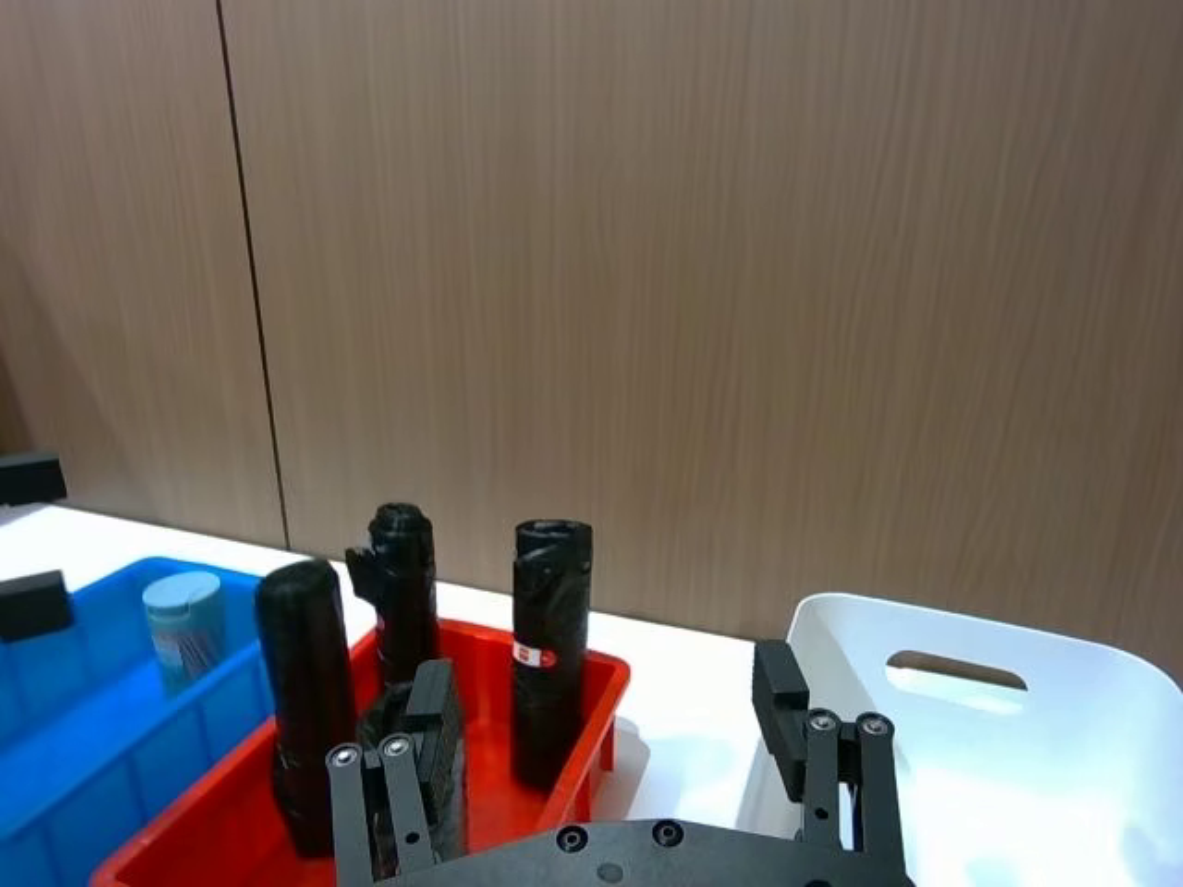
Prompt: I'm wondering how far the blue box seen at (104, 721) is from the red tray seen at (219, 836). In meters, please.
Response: Roughly 0.205 m in a straight line.

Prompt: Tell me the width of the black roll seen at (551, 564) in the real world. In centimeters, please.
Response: The black roll seen at (551, 564): about 4.0 cm.

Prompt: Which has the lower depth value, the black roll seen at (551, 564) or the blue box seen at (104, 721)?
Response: The black roll sits closer.

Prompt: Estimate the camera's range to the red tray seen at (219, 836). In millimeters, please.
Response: 362 mm.

